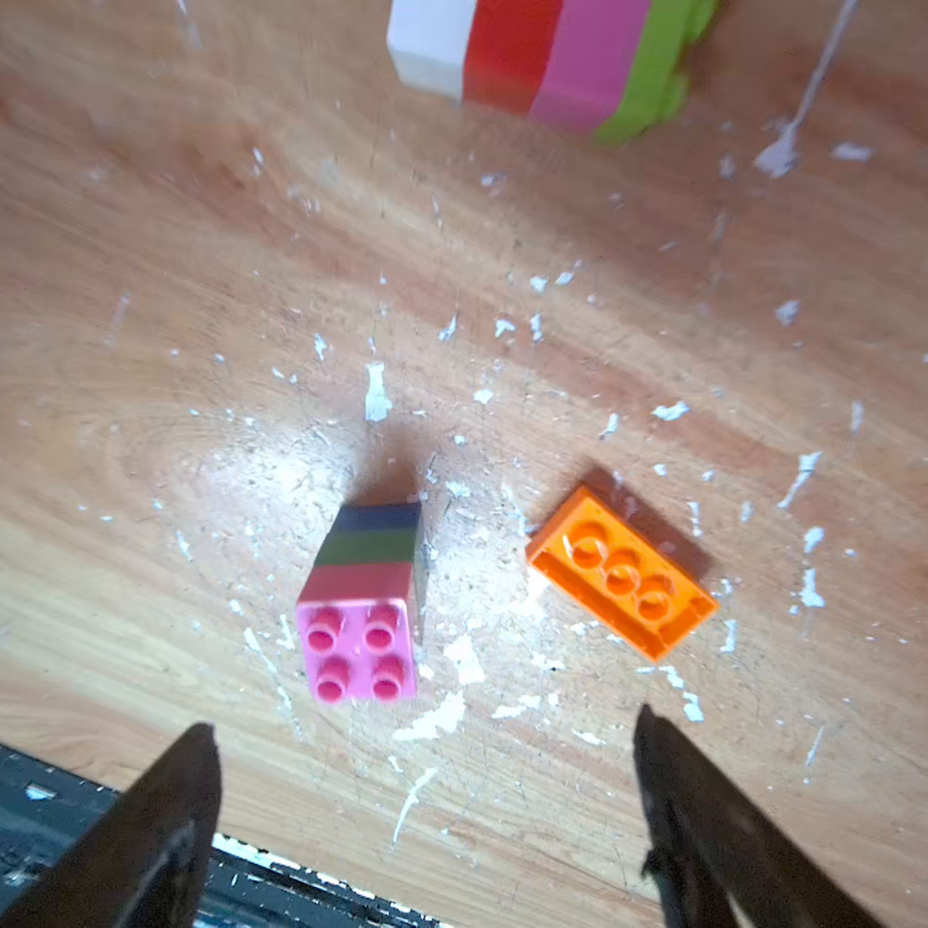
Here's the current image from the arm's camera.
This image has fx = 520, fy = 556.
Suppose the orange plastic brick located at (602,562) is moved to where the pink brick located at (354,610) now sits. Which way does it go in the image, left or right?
left
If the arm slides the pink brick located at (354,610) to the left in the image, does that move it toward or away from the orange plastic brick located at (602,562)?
away from
